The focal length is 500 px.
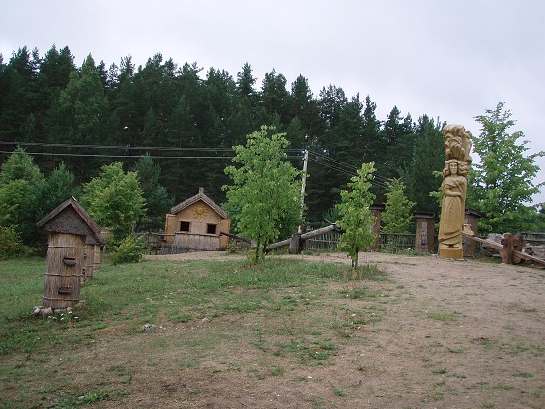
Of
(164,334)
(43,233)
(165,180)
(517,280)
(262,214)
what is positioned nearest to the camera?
(164,334)

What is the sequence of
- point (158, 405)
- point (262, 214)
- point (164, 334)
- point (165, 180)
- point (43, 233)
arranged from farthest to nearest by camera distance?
point (165, 180)
point (43, 233)
point (262, 214)
point (164, 334)
point (158, 405)

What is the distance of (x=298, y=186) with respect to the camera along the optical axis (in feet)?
60.1

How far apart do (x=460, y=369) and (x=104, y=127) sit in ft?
154

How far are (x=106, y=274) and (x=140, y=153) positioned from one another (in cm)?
3490

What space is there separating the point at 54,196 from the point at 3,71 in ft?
95.9

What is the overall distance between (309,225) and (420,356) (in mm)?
35160

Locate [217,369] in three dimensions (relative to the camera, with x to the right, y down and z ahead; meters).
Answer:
(-0.79, 2.38, 7.15)

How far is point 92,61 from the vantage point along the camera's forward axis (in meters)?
58.8

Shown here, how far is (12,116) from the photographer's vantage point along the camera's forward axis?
164 feet

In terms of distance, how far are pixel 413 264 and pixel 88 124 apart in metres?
39.8

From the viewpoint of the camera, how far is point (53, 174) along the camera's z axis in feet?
107

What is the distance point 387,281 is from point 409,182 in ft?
103

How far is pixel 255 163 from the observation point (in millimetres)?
17434

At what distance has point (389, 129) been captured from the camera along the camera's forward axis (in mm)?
62645

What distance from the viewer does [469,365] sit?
7.14m

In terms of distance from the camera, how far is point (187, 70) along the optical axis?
6557 cm

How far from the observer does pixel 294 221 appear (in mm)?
21918

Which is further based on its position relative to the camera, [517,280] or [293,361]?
[517,280]

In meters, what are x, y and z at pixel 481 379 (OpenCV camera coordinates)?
(2.80, 2.34, 6.64)

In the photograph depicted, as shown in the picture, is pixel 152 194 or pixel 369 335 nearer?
pixel 369 335

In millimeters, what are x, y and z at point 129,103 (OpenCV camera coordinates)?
(-15556, -10894, 53943)

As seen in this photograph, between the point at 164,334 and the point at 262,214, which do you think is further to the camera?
the point at 262,214
